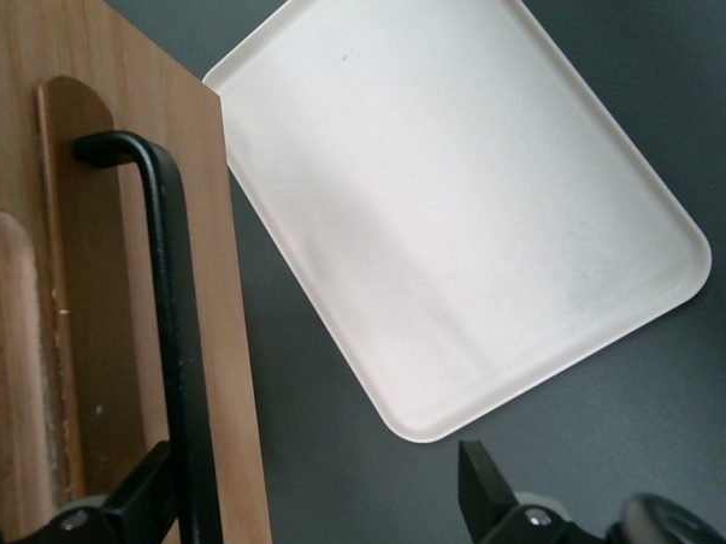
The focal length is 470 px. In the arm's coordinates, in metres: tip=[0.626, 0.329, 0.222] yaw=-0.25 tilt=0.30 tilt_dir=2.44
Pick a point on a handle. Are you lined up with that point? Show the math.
Handle: at (166, 301)
Where the gripper would land: (415, 353)
Offset right in the picture ≈ -0.037 m
Offset up in the picture ≈ 0.051 m
Picture right, in the arm's axes = (cos(yaw), sin(yaw)) = (cos(-0.25), sin(-0.25)) = (0.969, -0.247)
Picture up, in the arm's axes = (-sin(yaw), cos(yaw)) = (0.247, 0.969)
Move = offset right · picture right + offset up · picture up = -0.037 · (0.969, -0.247) + 0.051 · (0.247, 0.969) = (-0.023, 0.059) m
Target = tip + move = (0.626, 0.329) + (-0.023, 0.059) = (0.603, 0.388) m
Distance to move = √((-0.023)² + 0.059²) = 0.063 m
Lined up (within 0.02 m)? 0.063 ≥ 0.02, so no
